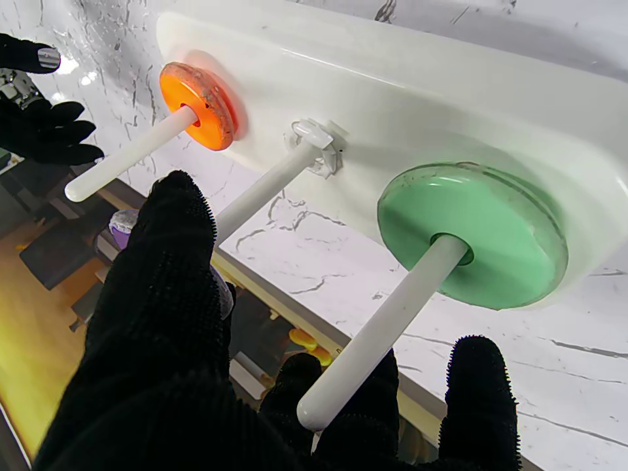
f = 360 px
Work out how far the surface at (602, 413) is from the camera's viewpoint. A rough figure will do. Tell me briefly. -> Somewhere near 21cm.
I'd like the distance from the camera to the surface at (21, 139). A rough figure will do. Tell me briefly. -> About 28cm from the camera.
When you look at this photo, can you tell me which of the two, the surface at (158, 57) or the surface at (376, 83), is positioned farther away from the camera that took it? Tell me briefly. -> Farther: the surface at (158, 57)
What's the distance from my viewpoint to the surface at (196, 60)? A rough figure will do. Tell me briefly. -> Estimated at 17cm.
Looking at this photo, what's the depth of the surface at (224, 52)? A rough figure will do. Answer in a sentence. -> It's 16cm away.
